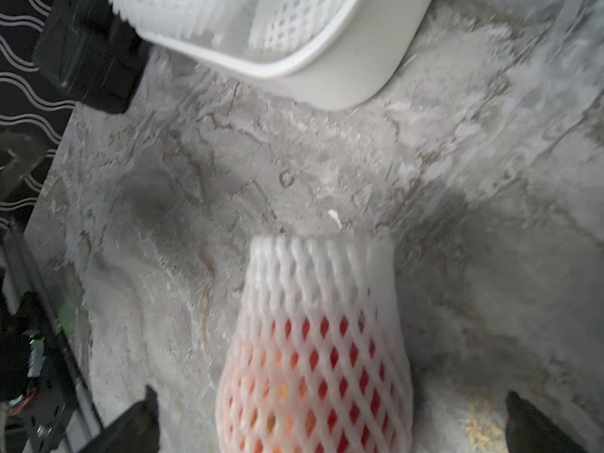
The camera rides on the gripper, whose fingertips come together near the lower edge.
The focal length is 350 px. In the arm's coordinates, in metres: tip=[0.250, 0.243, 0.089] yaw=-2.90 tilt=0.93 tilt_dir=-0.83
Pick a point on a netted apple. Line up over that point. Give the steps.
Netted apple: at (315, 388)
Where the gripper would land: (406, 401)
Gap right in the picture ≈ -0.021 m
Gap up in the picture ≈ 0.005 m
Picture right, in the arm's axes = (cos(yaw), sin(yaw)) = (cos(-2.90), sin(-2.90)) = (-0.971, -0.239)
Picture up, in the arm's axes = (-sin(yaw), cos(yaw)) = (0.239, -0.971)
Move = gap right × picture right + gap up × picture up = -0.021 × (-0.971, -0.239) + 0.005 × (0.239, -0.971) = (0.022, 0.000) m
New position = tip + move = (0.250, 0.243) + (0.022, 0.000) = (0.272, 0.243) m
Length of the move = √(0.022² + 0.000²) = 0.022 m
Already lined up (within 0.02 m)? 0.022 ≥ 0.02, so no
